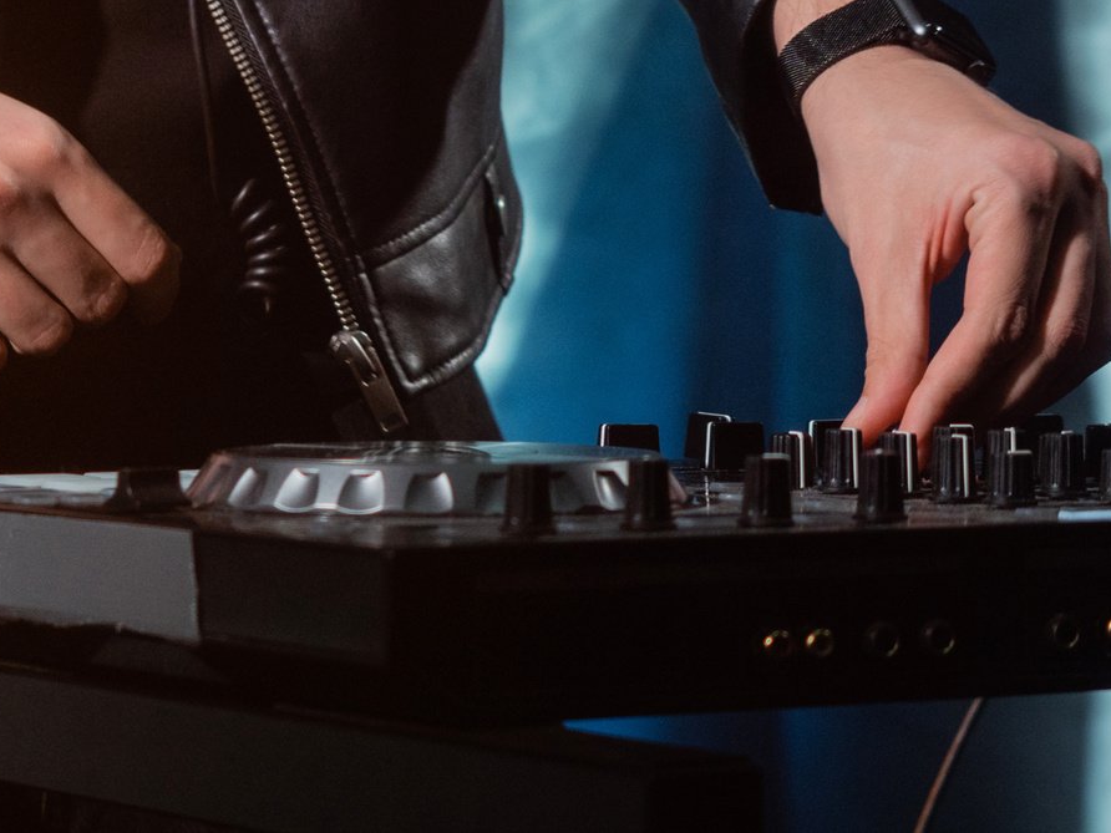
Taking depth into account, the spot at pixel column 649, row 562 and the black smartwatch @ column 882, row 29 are 35.3 cm apart.
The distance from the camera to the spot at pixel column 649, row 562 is 70.6 cm.
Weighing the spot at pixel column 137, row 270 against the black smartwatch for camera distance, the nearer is the spot at pixel column 137, row 270.
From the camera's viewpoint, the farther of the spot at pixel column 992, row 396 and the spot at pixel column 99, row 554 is the spot at pixel column 992, row 396.
